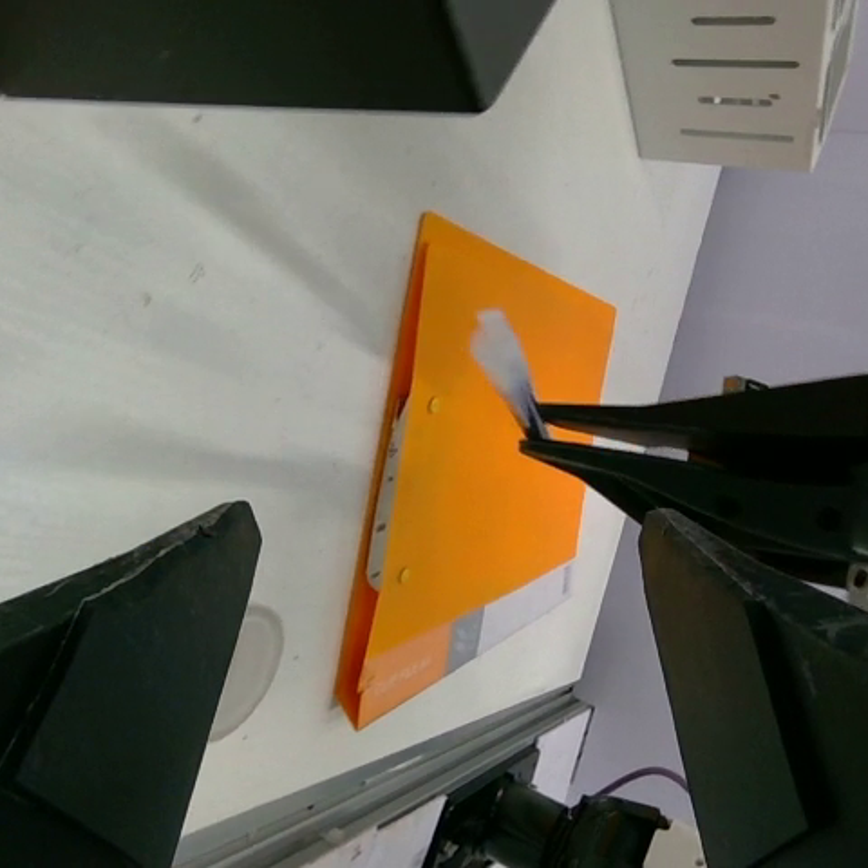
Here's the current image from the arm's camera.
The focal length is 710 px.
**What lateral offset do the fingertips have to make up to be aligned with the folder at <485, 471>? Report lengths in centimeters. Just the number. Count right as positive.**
+1.3

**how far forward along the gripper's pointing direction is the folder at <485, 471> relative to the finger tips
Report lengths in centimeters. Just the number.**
17.0

